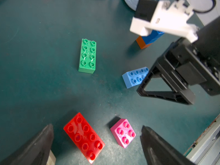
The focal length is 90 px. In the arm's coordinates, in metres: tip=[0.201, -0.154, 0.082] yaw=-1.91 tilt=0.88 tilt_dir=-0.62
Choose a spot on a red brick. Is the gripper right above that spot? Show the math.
Red brick: at (84, 137)
Where the gripper would land: (87, 127)
Offset right in the image ≈ -0.003 m
Offset up in the image ≈ -0.012 m
Image right, in the arm's axes = (cos(yaw), sin(yaw)) = (cos(-1.91), sin(-1.91)) = (-0.333, -0.943)
Image up, in the arm's axes = (-sin(yaw), cos(yaw)) = (0.943, -0.333)
Move = offset right × image right + offset up × image up = -0.003 × (-0.333, -0.943) + (-0.012) × (0.943, -0.333) = (-0.010, 0.007) m
Goal = tip + move = (0.201, -0.154) + (-0.010, 0.007) = (0.191, -0.147) m
Length of the move = √((-0.010)² + 0.007²) = 0.012 m
Lined up (within 0.02 m)? 0.012 < 0.02, so yes
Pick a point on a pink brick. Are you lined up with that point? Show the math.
Pink brick: at (123, 132)
Where the gripper would land: (87, 127)
Offset right in the image ≈ 0.061 m
Offset up in the image ≈ -0.008 m
Image right, in the arm's axes = (cos(yaw), sin(yaw)) = (cos(-1.91), sin(-1.91)) = (-0.333, -0.943)
Image up, in the arm's axes = (-sin(yaw), cos(yaw)) = (0.943, -0.333)
Move = offset right × image right + offset up × image up = 0.061 × (-0.333, -0.943) + (-0.008) × (0.943, -0.333) = (-0.028, -0.055) m
Goal = tip + move = (0.201, -0.154) + (-0.028, -0.055) = (0.173, -0.209) m
Length of the move = √((-0.028)² + (-0.055)²) = 0.062 m
Lined up (within 0.02 m)? 0.062 ≥ 0.02, so no
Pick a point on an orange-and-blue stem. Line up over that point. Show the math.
Orange-and-blue stem: at (148, 39)
Where the gripper would land: (87, 127)
Offset right in the image ≈ 0.150 m
Offset up in the image ≈ 0.190 m
Image right, in the arm's axes = (cos(yaw), sin(yaw)) = (cos(-1.91), sin(-1.91)) = (-0.333, -0.943)
Image up, in the arm's axes = (-sin(yaw), cos(yaw)) = (0.943, -0.333)
Move = offset right × image right + offset up × image up = 0.150 × (-0.333, -0.943) + 0.190 × (0.943, -0.333) = (0.129, -0.205) m
Goal = tip + move = (0.201, -0.154) + (0.129, -0.205) = (0.330, -0.359) m
Length of the move = √(0.129² + (-0.205)²) = 0.242 m
Lined up before moving (within 0.02 m)? 0.242 ≥ 0.02, so no
